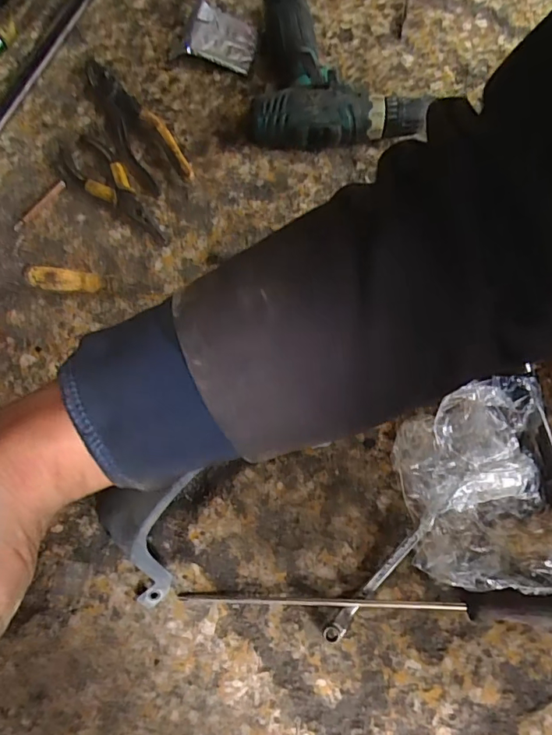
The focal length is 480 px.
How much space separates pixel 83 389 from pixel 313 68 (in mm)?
510

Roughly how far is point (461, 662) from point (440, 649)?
20 mm

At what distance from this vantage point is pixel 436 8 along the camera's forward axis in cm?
61.4

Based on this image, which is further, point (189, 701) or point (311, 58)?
point (311, 58)

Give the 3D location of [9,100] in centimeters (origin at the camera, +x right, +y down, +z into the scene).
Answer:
(-31.1, -31.2, 55.5)

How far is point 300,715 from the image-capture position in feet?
1.30

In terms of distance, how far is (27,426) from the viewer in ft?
0.57

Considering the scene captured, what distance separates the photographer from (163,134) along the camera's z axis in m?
0.53

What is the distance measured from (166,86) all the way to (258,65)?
0.370 feet

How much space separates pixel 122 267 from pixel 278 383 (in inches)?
14.83

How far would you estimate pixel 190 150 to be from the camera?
550 millimetres

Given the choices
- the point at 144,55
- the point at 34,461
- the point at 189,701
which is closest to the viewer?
the point at 34,461

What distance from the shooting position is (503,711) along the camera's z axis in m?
0.40

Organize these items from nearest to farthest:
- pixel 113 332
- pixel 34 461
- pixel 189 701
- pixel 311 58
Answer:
pixel 34 461
pixel 113 332
pixel 189 701
pixel 311 58

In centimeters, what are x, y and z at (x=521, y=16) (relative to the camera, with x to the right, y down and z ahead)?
(31.5, -45.0, 60.9)

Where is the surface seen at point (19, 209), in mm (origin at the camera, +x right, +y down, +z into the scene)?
(-285, -176, 530)

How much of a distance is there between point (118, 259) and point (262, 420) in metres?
0.38

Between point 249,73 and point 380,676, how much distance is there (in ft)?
2.13

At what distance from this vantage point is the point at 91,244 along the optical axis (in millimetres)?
515

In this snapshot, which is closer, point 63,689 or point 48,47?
point 63,689

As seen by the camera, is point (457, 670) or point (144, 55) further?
point (144, 55)

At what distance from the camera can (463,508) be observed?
430 mm

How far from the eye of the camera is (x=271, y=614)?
419 millimetres
